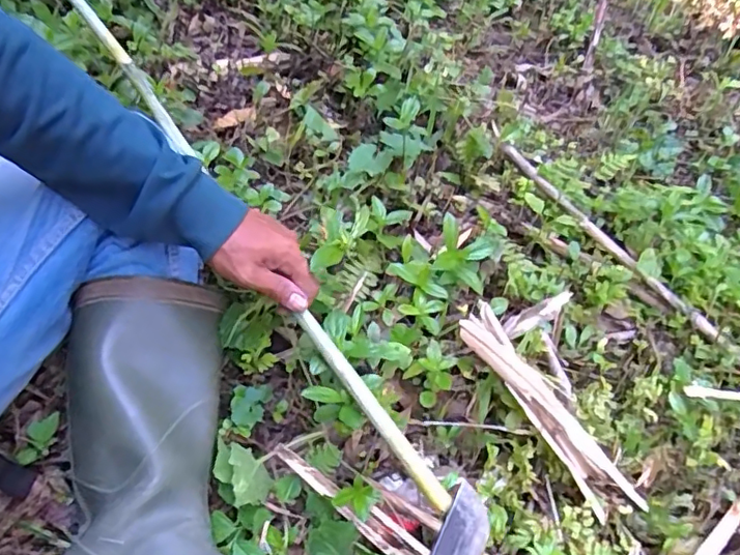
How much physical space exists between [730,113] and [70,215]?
1.090 metres

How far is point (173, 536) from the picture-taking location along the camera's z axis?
1.620 ft

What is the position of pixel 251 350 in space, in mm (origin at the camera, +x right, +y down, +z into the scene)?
(-115, 71, 577)

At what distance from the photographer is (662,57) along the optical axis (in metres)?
1.142

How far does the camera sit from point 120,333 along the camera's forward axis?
1.778ft

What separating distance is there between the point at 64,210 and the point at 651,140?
2.634ft

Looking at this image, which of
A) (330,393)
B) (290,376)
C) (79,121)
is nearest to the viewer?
(79,121)

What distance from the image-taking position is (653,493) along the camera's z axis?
569 mm

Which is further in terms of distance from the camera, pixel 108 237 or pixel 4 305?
pixel 108 237

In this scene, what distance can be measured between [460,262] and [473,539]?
0.291m

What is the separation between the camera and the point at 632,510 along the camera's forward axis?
54.0 cm

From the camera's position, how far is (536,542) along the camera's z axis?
49.0 centimetres

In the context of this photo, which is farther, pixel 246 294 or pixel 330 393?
pixel 246 294

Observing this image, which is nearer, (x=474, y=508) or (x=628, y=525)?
(x=474, y=508)

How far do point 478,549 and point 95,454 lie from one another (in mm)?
332

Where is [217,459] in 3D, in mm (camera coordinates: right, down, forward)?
(-137, 163, 534)

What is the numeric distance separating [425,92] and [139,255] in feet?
1.537

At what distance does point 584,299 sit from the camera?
66.8 centimetres

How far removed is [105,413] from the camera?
52.1 cm

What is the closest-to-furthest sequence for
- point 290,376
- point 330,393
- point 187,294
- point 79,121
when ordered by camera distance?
point 79,121
point 330,393
point 187,294
point 290,376

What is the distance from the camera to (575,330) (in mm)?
647

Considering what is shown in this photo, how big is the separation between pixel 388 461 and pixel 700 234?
1.509ft

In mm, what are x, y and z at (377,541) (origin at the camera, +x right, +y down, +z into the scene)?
(7, 230, 520)
